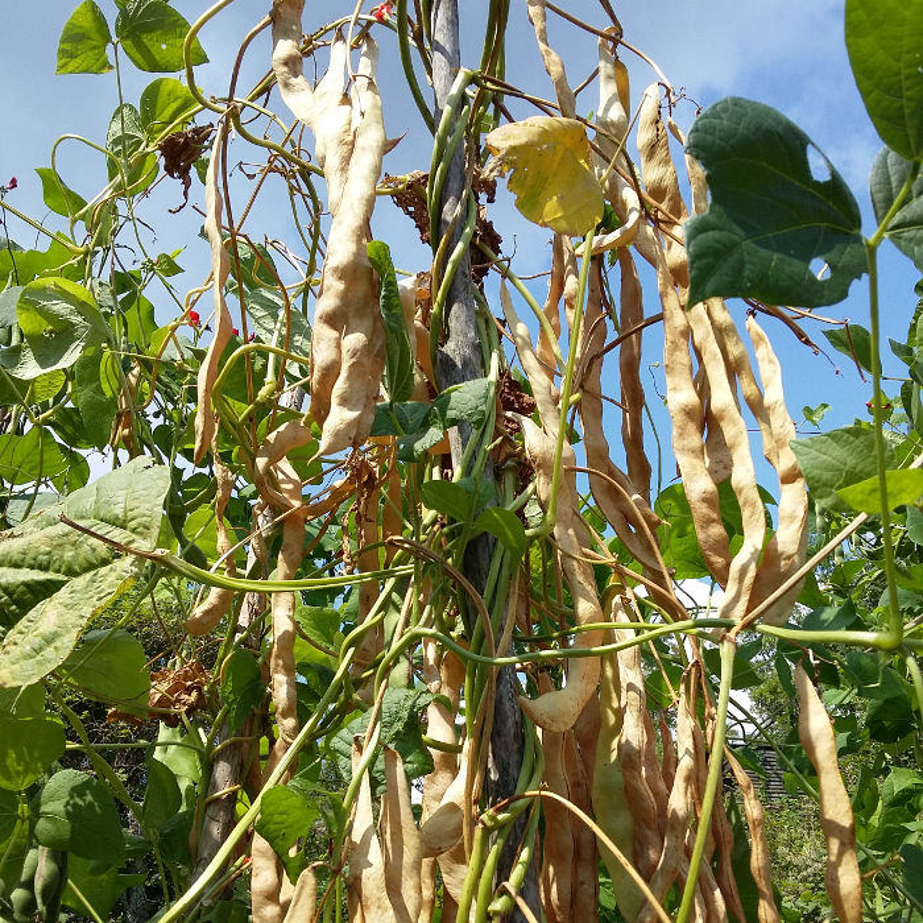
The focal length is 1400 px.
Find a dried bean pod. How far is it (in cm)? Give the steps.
Position in the image: (216, 301)
Endpoints: (198, 462), (222, 121)
Size in pixels = √((222 − 198)² + (462 − 121)²) = 342 px
Physical size ≈ 17.4 cm
Distance = focal length × physical size ÷ size in pixels = 1400 × 17.4 ÷ 342 = 71.2 cm
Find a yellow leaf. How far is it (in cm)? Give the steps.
Position in the image: (550, 172)
Endpoints: (514, 121), (590, 228)
Size in pixels = √((590 − 514)² + (228 − 121)²) = 131 px
Physical size ≈ 6.8 cm
Distance = focal length × physical size ÷ size in pixels = 1400 × 6.8 ÷ 131 = 72.7 cm
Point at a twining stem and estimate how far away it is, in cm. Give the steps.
Position in the image: (881, 413)
Endpoints: (889, 646), (913, 164)
Size in pixels = √((913 − 889)² + (646 − 164)²) = 483 px
Physical size ≈ 20.0 cm
Distance = focal length × physical size ÷ size in pixels = 1400 × 20.0 ÷ 483 = 58.0 cm
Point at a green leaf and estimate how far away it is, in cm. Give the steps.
Position in the image: (768, 212)
Endpoints: (720, 102), (810, 305)
Size in pixels = √((810 − 720)² + (305 − 102)²) = 222 px
Physical size ≈ 8.6 cm
Distance = focal length × physical size ÷ size in pixels = 1400 × 8.6 ÷ 222 = 54.2 cm
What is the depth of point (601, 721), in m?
0.746
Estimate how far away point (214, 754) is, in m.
0.915
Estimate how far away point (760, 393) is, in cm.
76.3
